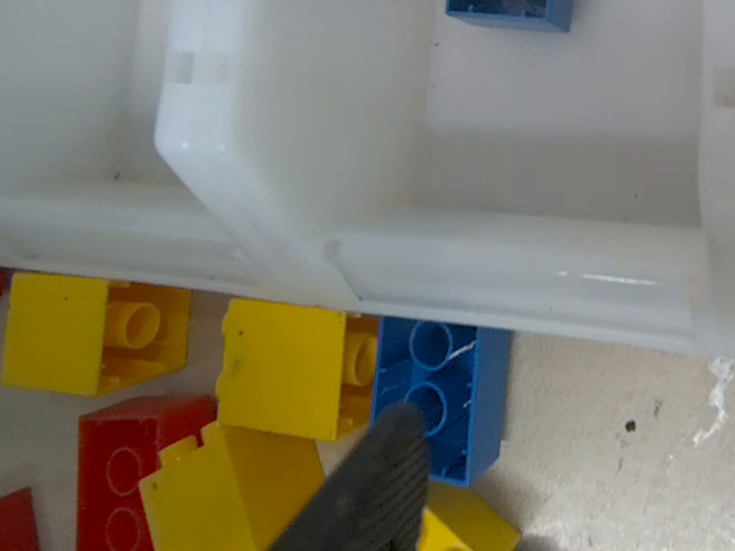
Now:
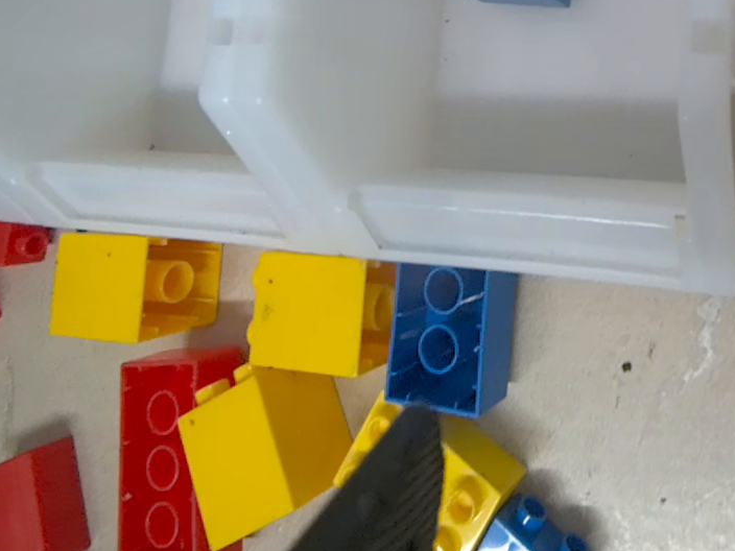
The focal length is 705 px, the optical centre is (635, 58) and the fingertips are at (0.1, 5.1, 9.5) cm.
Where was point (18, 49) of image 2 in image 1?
out of view
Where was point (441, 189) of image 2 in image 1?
[427, 238]
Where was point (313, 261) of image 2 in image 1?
[288, 310]
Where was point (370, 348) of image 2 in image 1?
[350, 403]
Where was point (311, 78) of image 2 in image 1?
[281, 117]
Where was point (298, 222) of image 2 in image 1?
[268, 271]
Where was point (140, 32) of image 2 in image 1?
[102, 55]
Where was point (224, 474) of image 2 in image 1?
[188, 544]
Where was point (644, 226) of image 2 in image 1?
[652, 284]
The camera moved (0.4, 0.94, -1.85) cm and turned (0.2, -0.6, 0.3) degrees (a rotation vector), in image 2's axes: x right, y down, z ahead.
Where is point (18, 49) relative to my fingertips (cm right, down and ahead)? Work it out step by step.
In image 1: out of view, so can't triangulate
Estimated depth ≈ 22.8 cm
Right of the camera = (x - centre x) × depth / focal length = (18 - 635) × 22.8 / 705 = -20.0 cm
Down from the camera = (y - centre y) × depth / focal length = (49 - 58) × 22.8 / 705 = -0.3 cm
From the fingertips = (right, down, depth) - fingertips = (-20.0, -0.3, 22.8) - (0.1, 5.1, 9.5) = (-20.1, -5.4, 13.3) cm
Between the fingers? no
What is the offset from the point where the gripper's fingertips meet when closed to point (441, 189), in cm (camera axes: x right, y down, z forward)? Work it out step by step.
In image 1: (427, 238)
Lens distortion: small
With the camera's turn undone = (427, 238) rotated by (-0.2, 0.6, -0.3) degrees = (436, 241)
Disparity in y = 241 - 189 = 52 px
Pixels from centre = 241 - 58 = 183 px
Depth = (focal length × move down - pixels from centre × move ahead) / disparity = (705 × 0.94 - 183 × (-1.85)) / 52 = (662.7 - (-338.55)) / 52 = 1001.25 / 52 = 19.3 cm
Right of the camera ≈ -5.3 cm
Down from the camera ≈ 3.3 cm
From the fingertips = (right, down, depth) - fingertips = (-5.3, 3.3, 19.3) - (0.1, 5.1, 9.5) = (-5.4, -1.8, 9.8) cm
Between the fingers? no
